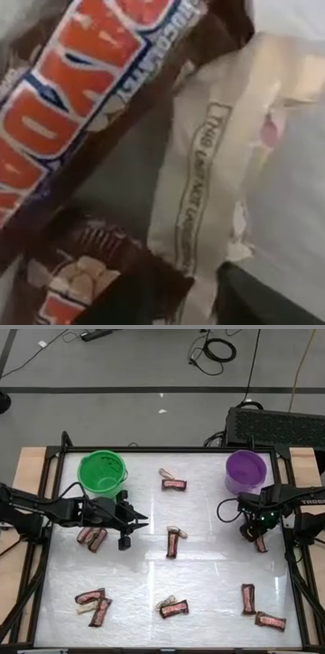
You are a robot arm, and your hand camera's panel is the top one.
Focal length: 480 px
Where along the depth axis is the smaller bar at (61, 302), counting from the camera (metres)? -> 0.097
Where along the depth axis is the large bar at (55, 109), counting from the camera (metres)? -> 0.081
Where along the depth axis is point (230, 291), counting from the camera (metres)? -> 0.092
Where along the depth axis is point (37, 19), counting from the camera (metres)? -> 0.081
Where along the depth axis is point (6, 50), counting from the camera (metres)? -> 0.083
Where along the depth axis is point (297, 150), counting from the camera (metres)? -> 0.114
